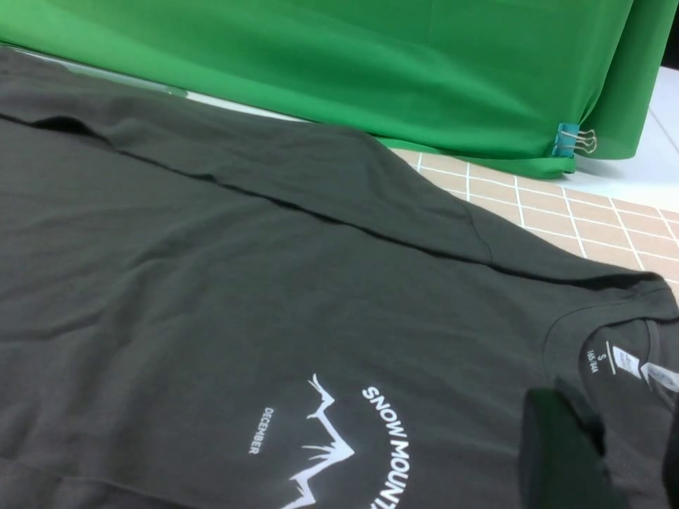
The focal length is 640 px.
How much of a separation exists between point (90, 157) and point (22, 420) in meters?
0.271

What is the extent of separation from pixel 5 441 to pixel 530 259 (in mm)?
353

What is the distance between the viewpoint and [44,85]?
0.603 meters

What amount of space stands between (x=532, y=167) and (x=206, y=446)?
44.0 centimetres

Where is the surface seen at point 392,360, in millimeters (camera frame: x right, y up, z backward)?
(30, -60, -358)

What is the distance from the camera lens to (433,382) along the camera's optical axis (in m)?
0.346

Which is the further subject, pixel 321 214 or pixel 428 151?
pixel 428 151

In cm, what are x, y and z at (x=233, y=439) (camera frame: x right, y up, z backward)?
(-4.9, -8.5, -29.8)

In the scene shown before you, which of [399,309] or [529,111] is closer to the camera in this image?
[399,309]

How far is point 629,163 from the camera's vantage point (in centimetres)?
69.0

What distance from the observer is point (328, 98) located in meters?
0.640

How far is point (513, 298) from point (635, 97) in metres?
0.301

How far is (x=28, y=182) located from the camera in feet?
1.536

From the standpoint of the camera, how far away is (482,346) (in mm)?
381

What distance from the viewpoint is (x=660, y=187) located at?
64.6 cm

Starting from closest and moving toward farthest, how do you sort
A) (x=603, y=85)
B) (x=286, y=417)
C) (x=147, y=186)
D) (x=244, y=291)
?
1. (x=286, y=417)
2. (x=244, y=291)
3. (x=147, y=186)
4. (x=603, y=85)

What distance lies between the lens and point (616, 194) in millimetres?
610

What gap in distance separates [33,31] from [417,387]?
543 mm

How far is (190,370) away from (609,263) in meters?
0.333

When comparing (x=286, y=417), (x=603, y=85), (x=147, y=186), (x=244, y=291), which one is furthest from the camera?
(x=603, y=85)

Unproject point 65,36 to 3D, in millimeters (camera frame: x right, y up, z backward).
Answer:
(-265, 212, -651)

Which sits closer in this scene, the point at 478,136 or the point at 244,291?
the point at 244,291

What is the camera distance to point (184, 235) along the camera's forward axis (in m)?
0.437
